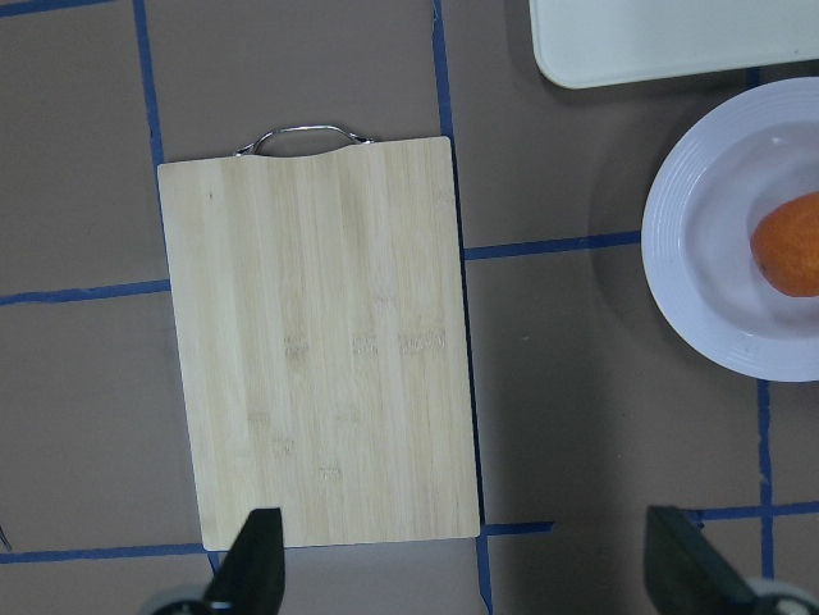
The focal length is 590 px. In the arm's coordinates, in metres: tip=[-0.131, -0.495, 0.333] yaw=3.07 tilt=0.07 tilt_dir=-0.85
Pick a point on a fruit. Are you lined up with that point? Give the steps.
Fruit: pixel (786, 236)
Spot straight below the gripper: (452, 355)
Offset right in the image ≈ 0.242 m
Offset up in the image ≈ 0.090 m
Image right, in the arm's axes = (cos(yaw), sin(yaw)) = (cos(3.07), sin(3.07)) = (-0.997, 0.072)
Image up, in the arm's axes = (-sin(yaw), cos(yaw)) = (-0.072, -0.997)
Move = offset right × image right + offset up × image up = 0.242 × (-0.997, 0.072) + 0.090 × (-0.072, -0.997) = (-0.248, -0.072) m
Target = tip + move = (-0.131, -0.495) + (-0.248, -0.072) = (-0.379, -0.567) m
Length of the move = √((-0.248)² + (-0.072)²) = 0.258 m
Lined up (within 0.02 m)? 0.258 ≥ 0.02, so no
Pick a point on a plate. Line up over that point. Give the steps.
Plate: pixel (746, 159)
Spot straight below the gripper: (452, 355)
Offset right in the image ≈ 0.225 m
Offset up in the image ≈ 0.149 m
Image right, in the arm's axes = (cos(yaw), sin(yaw)) = (cos(3.07), sin(3.07)) = (-0.997, 0.072)
Image up, in the arm's axes = (-sin(yaw), cos(yaw)) = (-0.072, -0.997)
Move = offset right × image right + offset up × image up = 0.225 × (-0.997, 0.072) + 0.149 × (-0.072, -0.997) = (-0.235, -0.132) m
Target = tip + move = (-0.131, -0.495) + (-0.235, -0.132) = (-0.366, -0.627) m
Length of the move = √((-0.235)² + (-0.132)²) = 0.270 m
Lined up before the move (within 0.02 m)? 0.270 ≥ 0.02, so no
